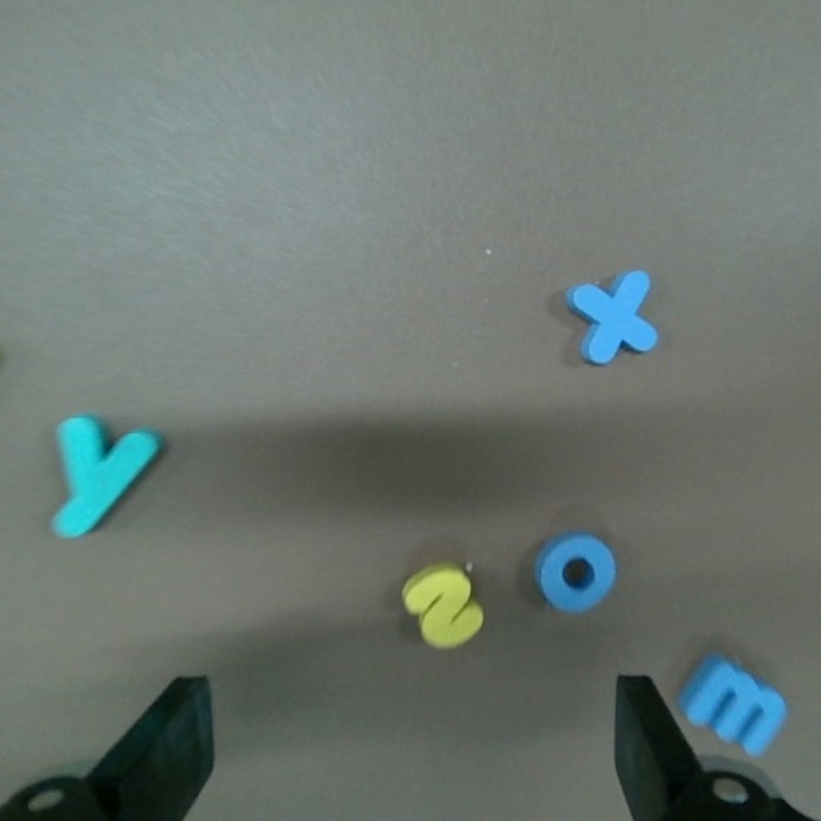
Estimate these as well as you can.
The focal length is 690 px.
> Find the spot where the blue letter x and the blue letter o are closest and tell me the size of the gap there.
54 mm
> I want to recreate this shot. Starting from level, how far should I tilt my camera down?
79 deg
